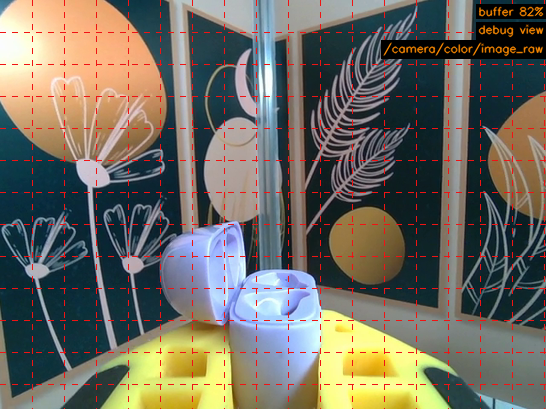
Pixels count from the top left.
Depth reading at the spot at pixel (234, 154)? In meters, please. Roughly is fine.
0.80
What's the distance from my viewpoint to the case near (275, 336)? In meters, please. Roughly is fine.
0.07
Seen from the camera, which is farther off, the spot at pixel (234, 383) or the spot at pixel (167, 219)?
spot at pixel (167, 219)
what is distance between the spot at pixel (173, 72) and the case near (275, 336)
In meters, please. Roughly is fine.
0.67
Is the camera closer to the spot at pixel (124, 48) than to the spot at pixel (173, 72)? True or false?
true
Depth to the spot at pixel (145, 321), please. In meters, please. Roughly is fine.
0.62
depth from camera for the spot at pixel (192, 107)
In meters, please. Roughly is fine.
0.69
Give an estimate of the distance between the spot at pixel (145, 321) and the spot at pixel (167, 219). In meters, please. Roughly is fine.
0.19
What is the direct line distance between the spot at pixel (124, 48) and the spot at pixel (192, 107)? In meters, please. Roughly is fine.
0.17
